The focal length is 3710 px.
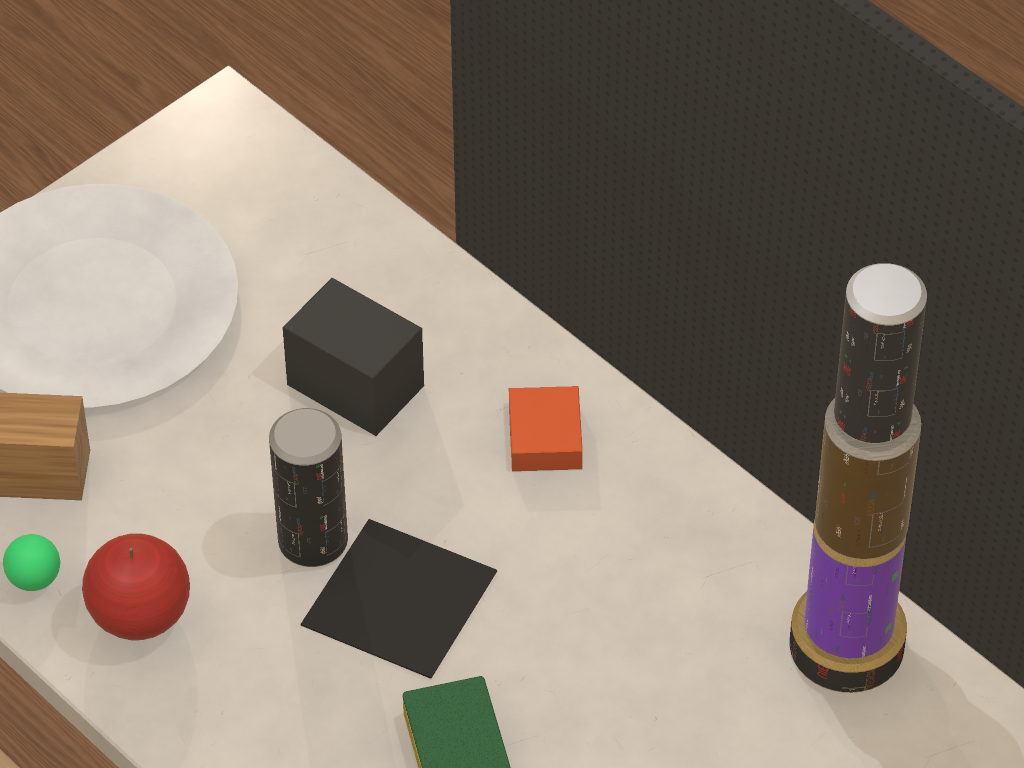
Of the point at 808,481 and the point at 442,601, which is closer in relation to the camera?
the point at 442,601

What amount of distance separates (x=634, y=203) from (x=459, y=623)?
0.653m

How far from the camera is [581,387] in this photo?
291.5 centimetres

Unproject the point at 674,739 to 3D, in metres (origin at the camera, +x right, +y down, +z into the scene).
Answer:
(0.119, 0.259, 2.706)

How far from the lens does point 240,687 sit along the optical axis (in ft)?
8.978

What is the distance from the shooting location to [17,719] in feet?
11.838

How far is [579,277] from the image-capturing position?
3460 mm

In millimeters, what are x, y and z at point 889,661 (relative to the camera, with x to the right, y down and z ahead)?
(276, 203, 2713)

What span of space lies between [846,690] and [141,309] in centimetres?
65.6

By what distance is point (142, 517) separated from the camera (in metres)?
2.836

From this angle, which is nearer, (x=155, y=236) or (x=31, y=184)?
(x=155, y=236)

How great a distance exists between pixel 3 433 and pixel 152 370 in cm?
15.7

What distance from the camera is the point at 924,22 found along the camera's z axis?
13.783 feet

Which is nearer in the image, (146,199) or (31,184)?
(146,199)

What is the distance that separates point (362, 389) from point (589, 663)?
0.284 meters

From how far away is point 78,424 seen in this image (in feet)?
9.230

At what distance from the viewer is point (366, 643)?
9.049ft
